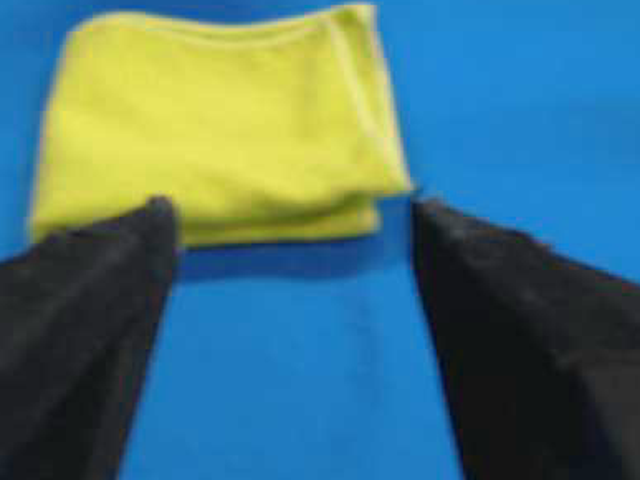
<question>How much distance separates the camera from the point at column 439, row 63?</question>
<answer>The camera is 53.0 cm from the point at column 439, row 63.</answer>
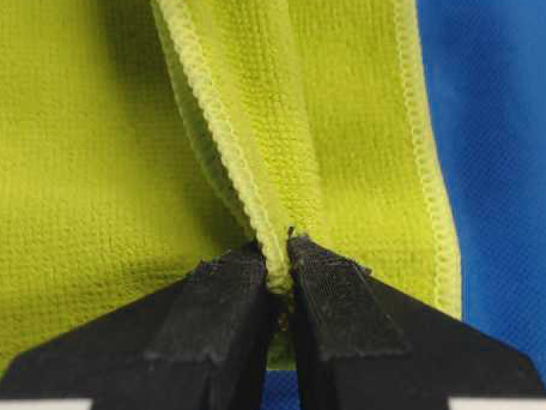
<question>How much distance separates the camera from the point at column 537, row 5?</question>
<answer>The camera is 20.6 cm from the point at column 537, row 5.</answer>
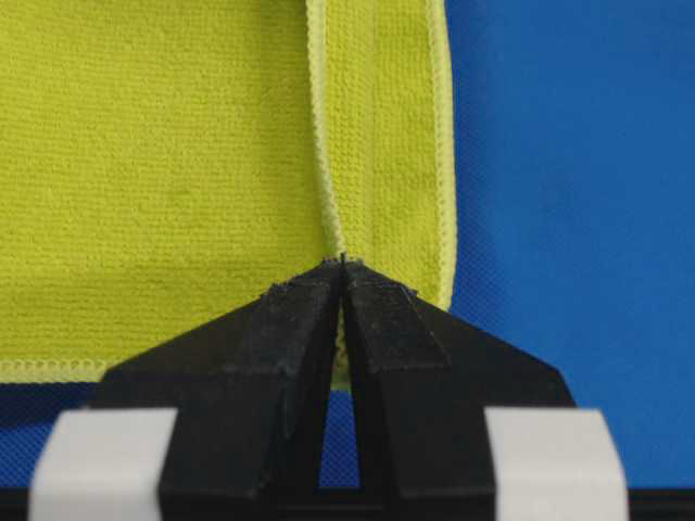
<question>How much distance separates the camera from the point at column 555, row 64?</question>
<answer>The camera is 20.8 cm from the point at column 555, row 64.</answer>
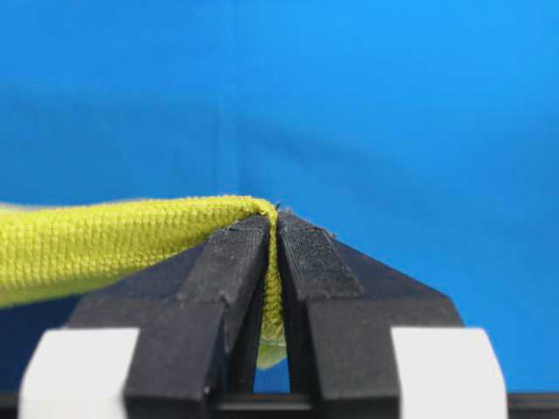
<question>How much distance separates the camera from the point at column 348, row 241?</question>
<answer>The camera is 27.4 cm from the point at column 348, row 241.</answer>
